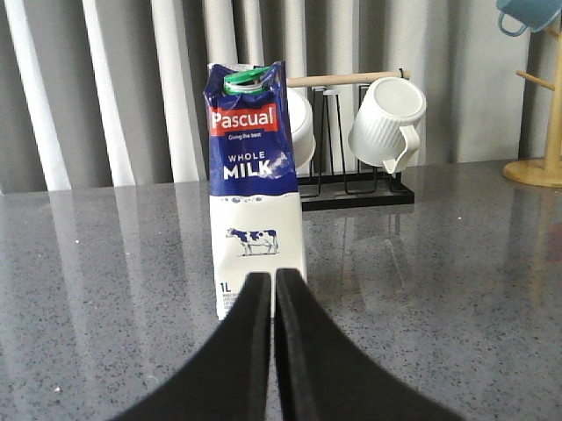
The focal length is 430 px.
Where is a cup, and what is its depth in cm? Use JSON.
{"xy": [383, 139], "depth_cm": 55.3}
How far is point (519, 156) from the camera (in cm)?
80.2
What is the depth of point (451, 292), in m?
0.385
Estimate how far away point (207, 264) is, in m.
0.469
